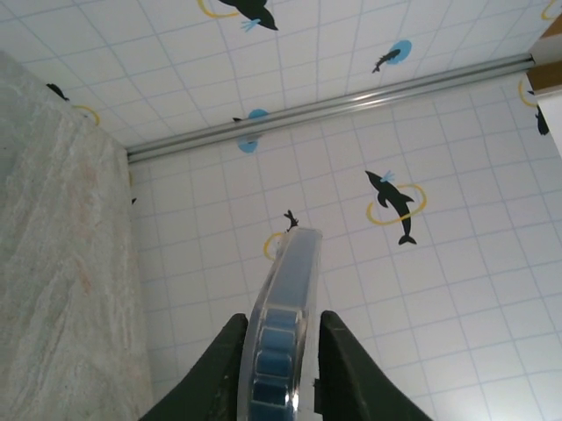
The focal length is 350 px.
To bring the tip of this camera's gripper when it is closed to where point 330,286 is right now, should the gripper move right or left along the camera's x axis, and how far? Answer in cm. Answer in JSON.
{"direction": "right", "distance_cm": 10.6}

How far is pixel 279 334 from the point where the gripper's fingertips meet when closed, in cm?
2.3

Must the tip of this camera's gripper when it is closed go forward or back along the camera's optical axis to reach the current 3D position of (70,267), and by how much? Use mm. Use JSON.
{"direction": "forward", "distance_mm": 394}

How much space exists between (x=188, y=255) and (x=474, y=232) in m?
0.624

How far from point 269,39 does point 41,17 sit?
0.322 meters

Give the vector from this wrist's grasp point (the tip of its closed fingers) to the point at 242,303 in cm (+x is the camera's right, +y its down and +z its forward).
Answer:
(-8.1, 16.3, 64.1)

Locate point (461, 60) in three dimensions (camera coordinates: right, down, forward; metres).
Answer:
(0.402, -0.336, 0.756)

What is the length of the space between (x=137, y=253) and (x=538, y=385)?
34.08 inches

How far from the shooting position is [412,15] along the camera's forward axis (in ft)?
1.939

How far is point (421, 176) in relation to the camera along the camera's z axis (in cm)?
76.7

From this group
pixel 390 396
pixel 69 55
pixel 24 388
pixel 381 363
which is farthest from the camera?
pixel 381 363

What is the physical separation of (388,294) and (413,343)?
0.107 meters

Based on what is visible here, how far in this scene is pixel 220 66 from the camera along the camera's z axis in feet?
2.003

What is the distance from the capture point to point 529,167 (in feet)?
2.469

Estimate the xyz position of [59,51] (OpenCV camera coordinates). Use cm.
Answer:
(-32.7, -23.8, 50.4)

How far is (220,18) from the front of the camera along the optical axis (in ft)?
1.682

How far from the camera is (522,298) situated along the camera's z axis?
69.6cm

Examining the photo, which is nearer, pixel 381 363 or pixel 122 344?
pixel 122 344

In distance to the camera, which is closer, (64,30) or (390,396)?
(390,396)

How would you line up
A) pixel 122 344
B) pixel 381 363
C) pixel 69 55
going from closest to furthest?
pixel 69 55 → pixel 122 344 → pixel 381 363

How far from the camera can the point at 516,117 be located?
0.780 metres

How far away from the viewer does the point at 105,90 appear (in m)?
0.605

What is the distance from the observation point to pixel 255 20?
20.88 inches

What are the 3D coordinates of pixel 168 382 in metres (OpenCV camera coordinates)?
(-0.226, 0.345, 0.689)

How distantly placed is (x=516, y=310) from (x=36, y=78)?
95.3 cm

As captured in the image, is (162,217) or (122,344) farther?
(162,217)

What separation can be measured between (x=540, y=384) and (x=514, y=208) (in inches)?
13.81
